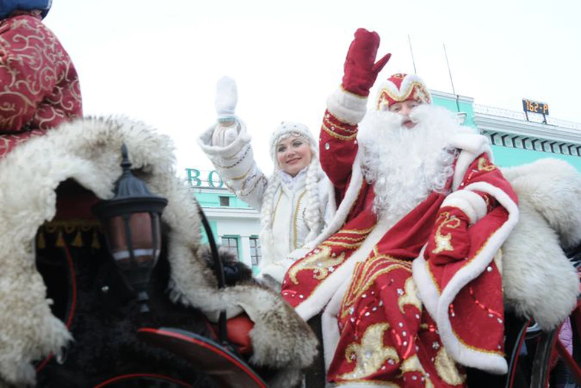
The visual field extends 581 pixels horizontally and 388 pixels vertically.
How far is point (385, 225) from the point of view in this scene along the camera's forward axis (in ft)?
12.1

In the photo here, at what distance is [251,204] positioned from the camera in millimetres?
5074

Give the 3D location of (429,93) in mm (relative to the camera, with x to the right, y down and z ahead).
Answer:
(857, -618, 4379)

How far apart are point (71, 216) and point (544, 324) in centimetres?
210

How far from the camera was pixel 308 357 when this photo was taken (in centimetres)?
219

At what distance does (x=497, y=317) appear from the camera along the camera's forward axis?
2932 millimetres

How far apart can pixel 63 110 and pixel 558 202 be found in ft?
7.39

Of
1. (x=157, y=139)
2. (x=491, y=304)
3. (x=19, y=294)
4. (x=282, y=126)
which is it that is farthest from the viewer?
(x=282, y=126)

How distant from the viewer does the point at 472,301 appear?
3025 millimetres

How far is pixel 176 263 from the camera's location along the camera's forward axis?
200 centimetres

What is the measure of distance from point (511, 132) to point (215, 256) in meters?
32.3

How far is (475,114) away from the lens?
31.1 m

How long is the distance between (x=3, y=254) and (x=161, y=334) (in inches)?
16.4

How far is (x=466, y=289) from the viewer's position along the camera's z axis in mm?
3066

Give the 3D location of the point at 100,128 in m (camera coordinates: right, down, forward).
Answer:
(-0.50, -0.17, 1.88)

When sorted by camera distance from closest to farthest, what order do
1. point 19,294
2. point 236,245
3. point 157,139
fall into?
point 19,294 → point 157,139 → point 236,245

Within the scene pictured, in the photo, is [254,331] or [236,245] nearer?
[254,331]

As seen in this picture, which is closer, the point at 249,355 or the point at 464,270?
the point at 249,355

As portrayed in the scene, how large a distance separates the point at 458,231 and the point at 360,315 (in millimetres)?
574

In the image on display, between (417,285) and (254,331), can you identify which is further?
(417,285)

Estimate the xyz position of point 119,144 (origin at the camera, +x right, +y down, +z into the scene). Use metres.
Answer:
(-0.46, -0.13, 1.89)

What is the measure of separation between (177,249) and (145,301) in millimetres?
211

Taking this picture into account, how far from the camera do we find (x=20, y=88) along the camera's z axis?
81.5 inches
